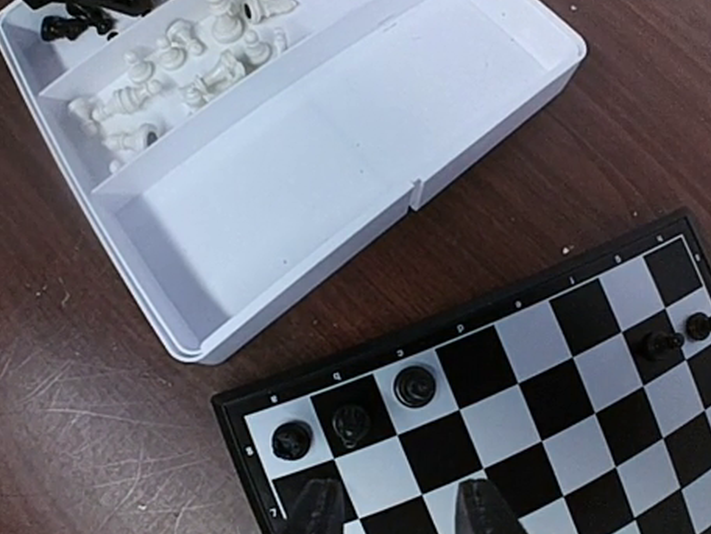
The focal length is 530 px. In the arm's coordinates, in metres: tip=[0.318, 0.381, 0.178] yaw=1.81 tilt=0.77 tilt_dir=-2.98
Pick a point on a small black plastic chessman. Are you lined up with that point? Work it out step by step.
Small black plastic chessman: pixel (700, 327)
Where the gripper would land if it went straight down: (377, 450)
Gap right in the image ~ 0.174 m
Gap up in the image ~ 0.050 m
Image right, in the arm's axes = (cos(yaw), sin(yaw)) = (cos(1.81), sin(1.81)) = (-0.237, 0.972)
Image up, in the arm's axes = (-sin(yaw), cos(yaw)) = (-0.972, -0.237)
Move = gap right * image right + gap up * image up = 0.174 * (-0.237, 0.972) + 0.050 * (-0.972, -0.237) = (-0.090, 0.157) m
Goal = tip + move = (0.318, 0.381) + (-0.090, 0.157) = (0.228, 0.538) m
Length of the move = sqrt((-0.090)**2 + 0.157**2) = 0.181 m
Lined up (within 0.02 m)? 0.181 >= 0.02, so no
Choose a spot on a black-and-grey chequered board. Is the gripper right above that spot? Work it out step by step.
Black-and-grey chequered board: pixel (638, 469)
Where the gripper would land if it went straight down: (377, 450)
Gap right in the image ~ 0.134 m
Gap up in the image ~ -0.021 m
Image right, in the arm's axes = (cos(yaw), sin(yaw)) = (cos(1.81), sin(1.81)) = (-0.237, 0.972)
Image up, in the arm's axes = (-sin(yaw), cos(yaw)) = (-0.972, -0.237)
Move = gap right * image right + gap up * image up = 0.134 * (-0.237, 0.972) + (-0.021) * (-0.972, -0.237) = (-0.011, 0.135) m
Goal = tip + move = (0.318, 0.381) + (-0.011, 0.135) = (0.307, 0.516) m
Length of the move = sqrt((-0.011)**2 + 0.135**2) = 0.135 m
Lined up (within 0.02 m)? 0.135 >= 0.02, so no
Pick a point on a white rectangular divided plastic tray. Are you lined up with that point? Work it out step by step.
White rectangular divided plastic tray: pixel (423, 55)
Where the gripper would land if it went straight down: (377, 450)
Gap right in the image ~ 0.028 m
Gap up in the image ~ 0.222 m
Image right, in the arm's axes = (cos(yaw), sin(yaw)) = (cos(1.81), sin(1.81)) = (-0.237, 0.972)
Image up, in the arm's axes = (-sin(yaw), cos(yaw)) = (-0.972, -0.237)
Move = gap right * image right + gap up * image up = 0.028 * (-0.237, 0.972) + 0.222 * (-0.972, -0.237) = (-0.222, -0.025) m
Goal = tip + move = (0.318, 0.381) + (-0.222, -0.025) = (0.096, 0.356) m
Length of the move = sqrt((-0.222)**2 + (-0.025)**2) = 0.223 m
Lined up (within 0.02 m)? 0.223 >= 0.02, so no
